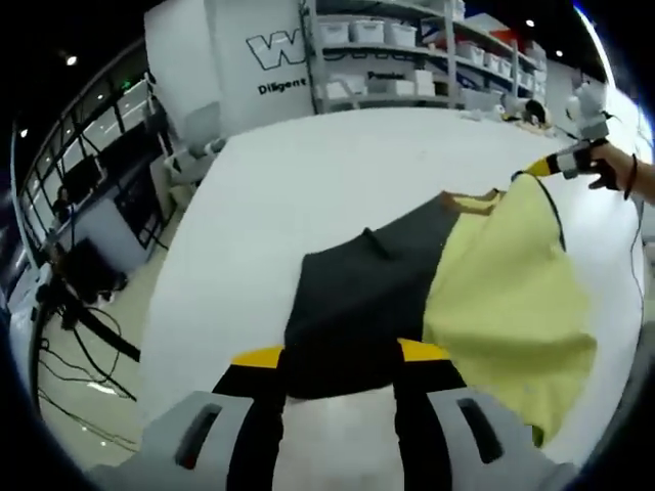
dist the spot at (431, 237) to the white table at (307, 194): 19 centimeters
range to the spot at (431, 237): 21 centimeters
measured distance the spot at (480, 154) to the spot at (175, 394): 67 centimeters
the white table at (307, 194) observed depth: 32 centimeters
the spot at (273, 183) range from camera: 36 centimeters
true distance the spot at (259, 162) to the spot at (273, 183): 15 centimeters
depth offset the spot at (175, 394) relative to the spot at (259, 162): -34 centimeters
